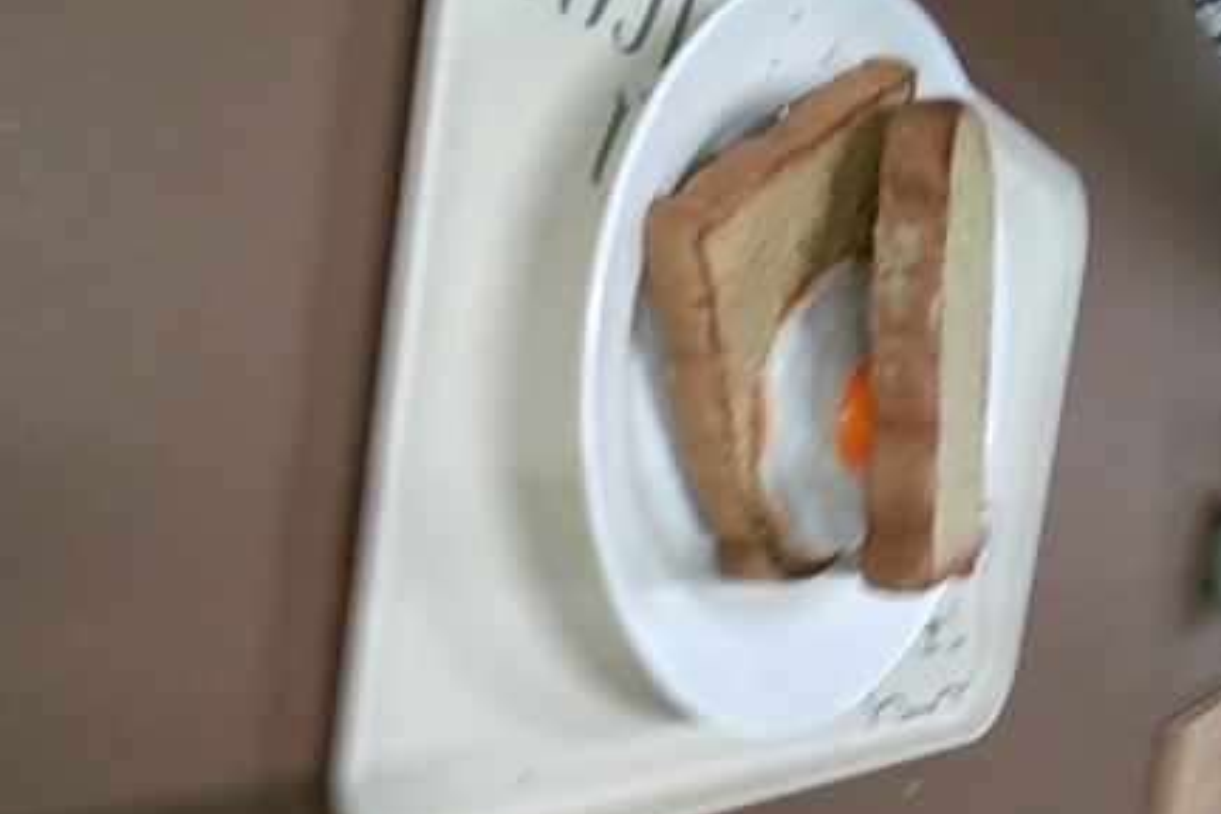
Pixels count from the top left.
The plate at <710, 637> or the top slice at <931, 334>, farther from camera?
the plate
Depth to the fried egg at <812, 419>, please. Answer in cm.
about 32.5 cm
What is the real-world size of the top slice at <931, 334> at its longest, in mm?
about 134 mm
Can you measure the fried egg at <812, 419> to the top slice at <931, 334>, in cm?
about 4.6 cm
